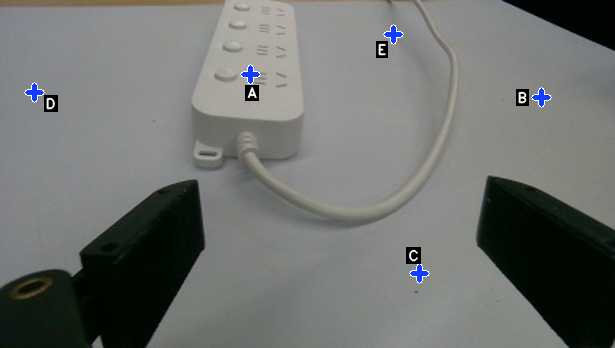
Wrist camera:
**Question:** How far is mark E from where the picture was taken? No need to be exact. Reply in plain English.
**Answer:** About 39 cm.

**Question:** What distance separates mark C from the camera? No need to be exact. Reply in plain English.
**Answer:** About 16 cm.

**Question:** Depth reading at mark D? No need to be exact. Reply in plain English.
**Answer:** Looks like 21 cm.

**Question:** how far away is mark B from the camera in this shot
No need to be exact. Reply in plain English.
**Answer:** Around 33 cm.

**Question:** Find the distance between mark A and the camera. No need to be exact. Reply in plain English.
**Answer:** The camera is 21 cm from mark A.

